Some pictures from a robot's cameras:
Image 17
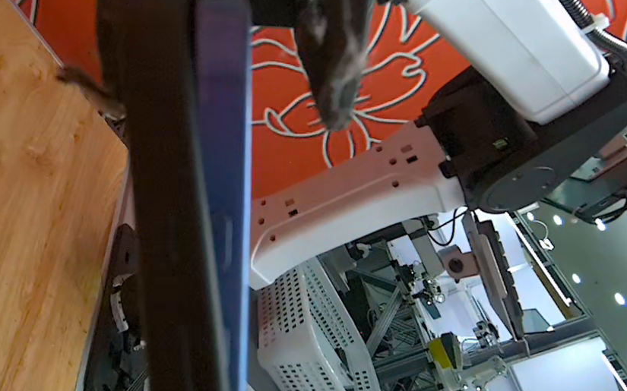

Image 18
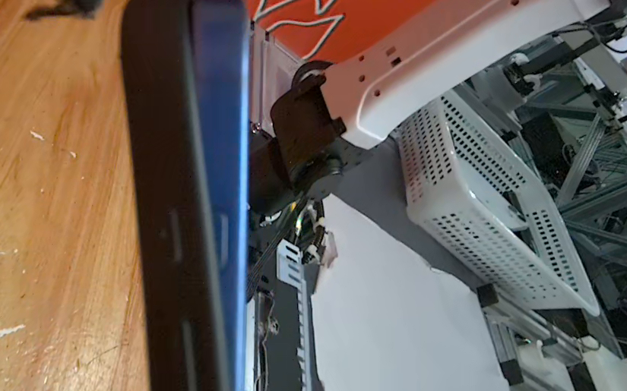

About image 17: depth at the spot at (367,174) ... 0.45 m
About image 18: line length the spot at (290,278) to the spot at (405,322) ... 0.19 m
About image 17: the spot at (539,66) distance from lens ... 0.34 m
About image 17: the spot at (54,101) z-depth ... 0.53 m
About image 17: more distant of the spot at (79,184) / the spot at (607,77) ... the spot at (79,184)
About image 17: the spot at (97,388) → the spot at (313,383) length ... 0.45 m
